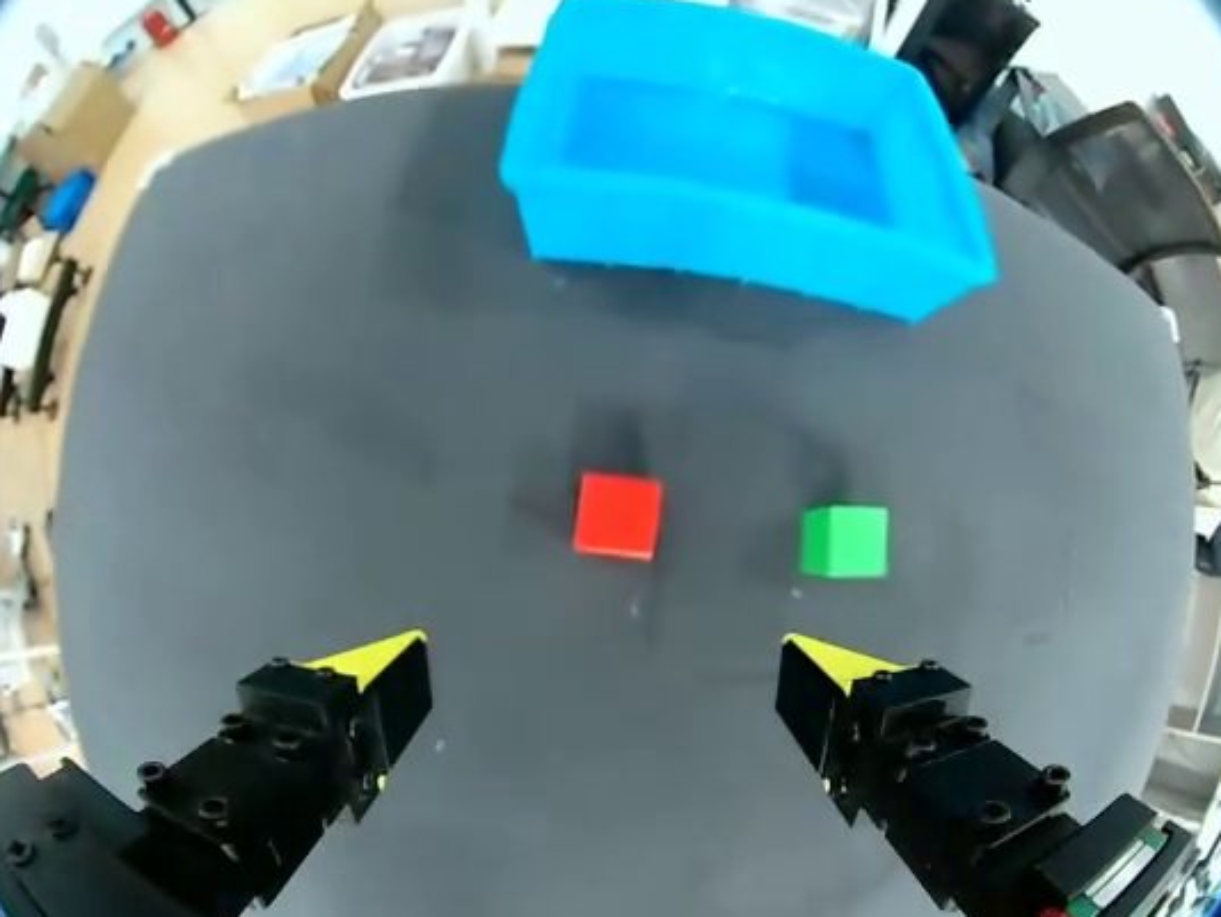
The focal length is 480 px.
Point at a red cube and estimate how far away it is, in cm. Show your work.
Position in the image: (620, 508)
Opposite edges: (613, 557), (623, 475)
Span in the image = √((623 − 613)² + (557 − 475)²) = 83 px
Actual span ≈ 3.2 cm
Distance from the camera = focal length × actual span ÷ span in the image = 480 × 3.2 ÷ 83 = 18.5 cm
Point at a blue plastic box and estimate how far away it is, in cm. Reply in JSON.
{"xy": [723, 142], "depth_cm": 23.9}
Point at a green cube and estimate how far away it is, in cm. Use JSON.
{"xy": [844, 538], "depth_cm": 18.5}
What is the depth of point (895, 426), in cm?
22.1
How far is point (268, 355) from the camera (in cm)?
21.4
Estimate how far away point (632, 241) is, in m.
0.202
